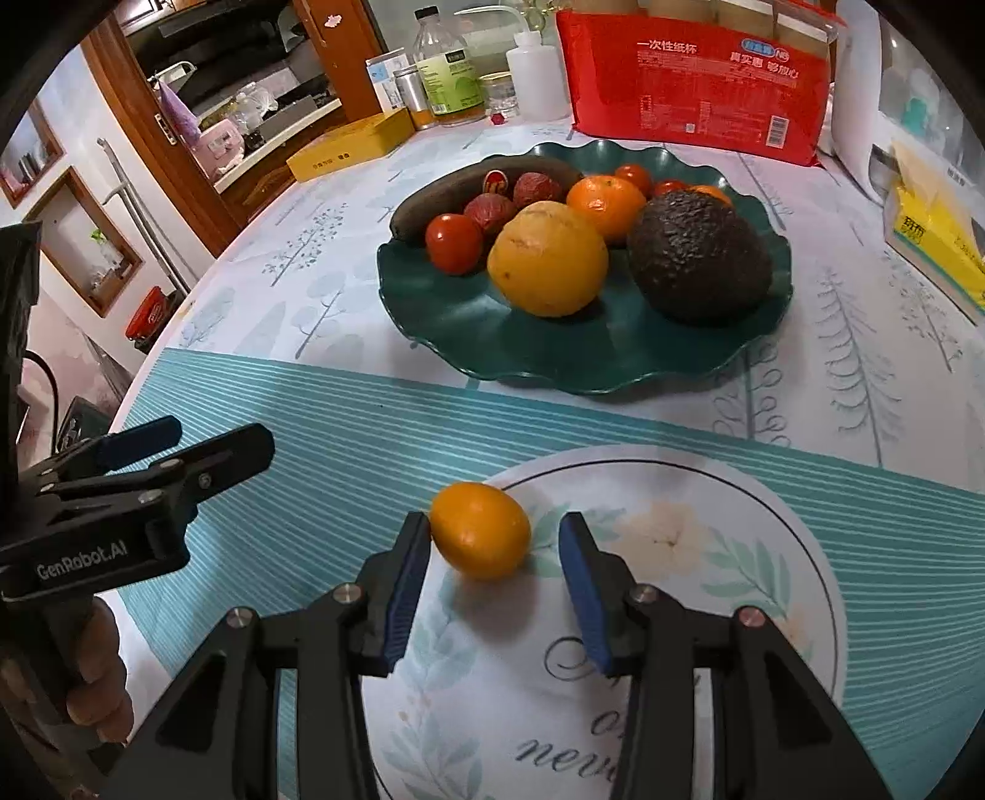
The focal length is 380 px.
Okay, so there's the dark green dish at [554, 357]. Is the yellow box at [351, 145] closer to the camera than that, or farther? farther
Moving the avocado so it sits at the yellow box at [351, 145]: farther from the camera, or closer to the camera? farther
Moving the small orange fruit at [480, 531] horizontally to reach the avocado: right or left? right
With the dark green dish at [554, 357] as the fixed target, is the yellow box at [351, 145] moved down or up in the image? down
Looking at the gripper camera image, is the small orange fruit at [480, 531] wider than 3 inches? Yes or no? no
For the yellow box at [351, 145] to reach the location of the white flowered plate at [708, 542], what distances along the camera's left/right, up/down and forward/back are needed? Give it in inches. 10.8 inches right / 16.6 inches down / 10.3 inches back
The small orange fruit at [480, 531] is fixed. To meet it, should the yellow box at [351, 145] go farther from the camera or closer to the camera? Reply with one of those two words. closer
To place the avocado at the white flowered plate at [708, 542], would a person move it down or up in the picture? down
